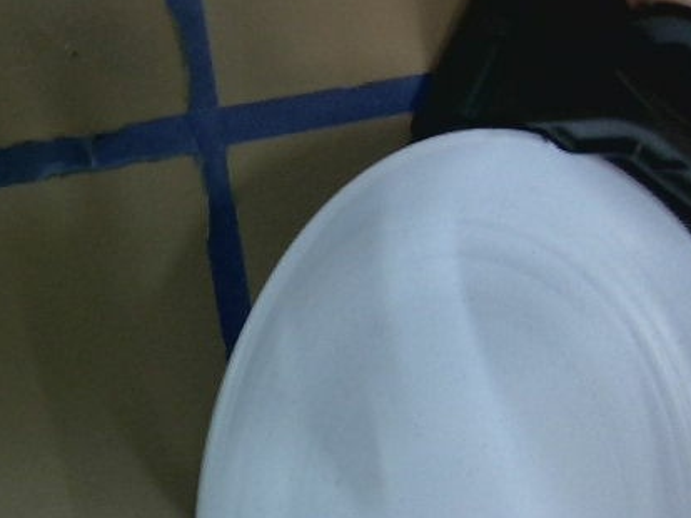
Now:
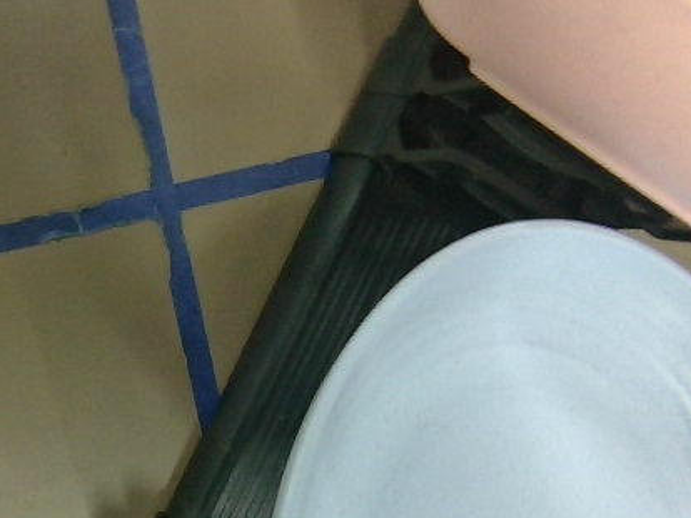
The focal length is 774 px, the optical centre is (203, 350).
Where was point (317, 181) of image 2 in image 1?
[403, 115]
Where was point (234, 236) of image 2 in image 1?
[293, 183]
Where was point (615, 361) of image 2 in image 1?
out of view
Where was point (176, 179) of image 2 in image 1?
[222, 101]
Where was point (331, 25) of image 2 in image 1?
out of view
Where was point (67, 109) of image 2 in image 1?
out of view
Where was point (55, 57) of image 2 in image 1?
out of view
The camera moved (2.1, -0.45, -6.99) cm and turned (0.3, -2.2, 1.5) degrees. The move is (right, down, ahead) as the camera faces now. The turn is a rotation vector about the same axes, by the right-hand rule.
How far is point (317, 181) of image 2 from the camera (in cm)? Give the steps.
In image 1: (403, 115)
Lens distortion: small
Corrected for the turn = (403, 115) rotated by (-0.3, 2.2, -1.5) degrees = (428, 111)
Shift in x = 428 − 317 = 111 px
Pixels from centre = 428 − 203 = 225 px
Depth = (focal length × move right − pixels from centre × move ahead) ÷ shift = (774 × 2.1 − 225 × (-6.99)) ÷ 111 = (1625.4 − (-1572.75)) ÷ 111 = 3198.15 ÷ 111 = 28.8 cm
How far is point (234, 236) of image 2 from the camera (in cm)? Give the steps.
In image 1: (293, 183)
Lens distortion: small
Corrected for the turn = (293, 183) rotated by (-0.3, 2.2, -1.5) degrees = (319, 184)
Shift in x = 319 − 234 = 85 px
Pixels from centre = 319 − 203 = 116 px
Depth = (focal length × move right − pixels from centre × move ahead) ÷ shift = (774 × 2.1 − 116 × (-6.99)) ÷ 85 = (1625.4 − (-810.84)) ÷ 85 = 2436.24 ÷ 85 = 28.7 cm
